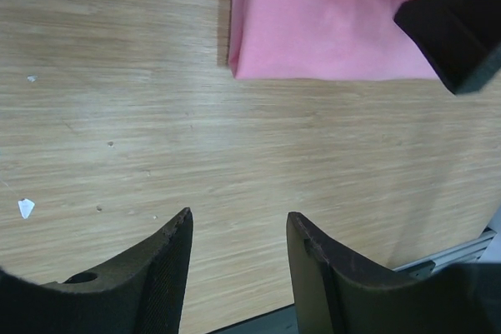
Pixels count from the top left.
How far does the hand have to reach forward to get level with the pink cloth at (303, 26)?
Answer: 13.7 centimetres
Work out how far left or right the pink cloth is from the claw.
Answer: right 4.1 centimetres
